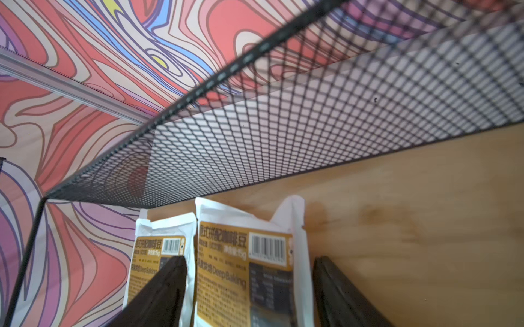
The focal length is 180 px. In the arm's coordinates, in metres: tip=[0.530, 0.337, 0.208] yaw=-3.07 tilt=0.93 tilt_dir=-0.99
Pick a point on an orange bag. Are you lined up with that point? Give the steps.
Orange bag: at (249, 269)
Where the gripper would land if lowered straight down: (254, 267)
Gap right in the picture: about -0.003 m
Gap up in the picture: about -0.001 m
Picture right, in the arm's axes = (cos(yaw), sin(yaw)) = (cos(-3.07), sin(-3.07)) = (-0.997, -0.072)
Picture up, in the arm's axes = (-sin(yaw), cos(yaw)) = (0.072, -0.997)
Move = gap right * picture right + gap up * picture up = -0.003 * (-0.997, -0.072) + (-0.001) * (0.072, -0.997) = (0.003, 0.001) m
New position = tip + move = (0.530, 0.337) + (0.003, 0.001) = (0.533, 0.338) m
Length of the move = sqrt(0.003^2 + 0.001^2) = 0.003 m
Lined up (within 0.02 m)? 0.003 < 0.02, so yes
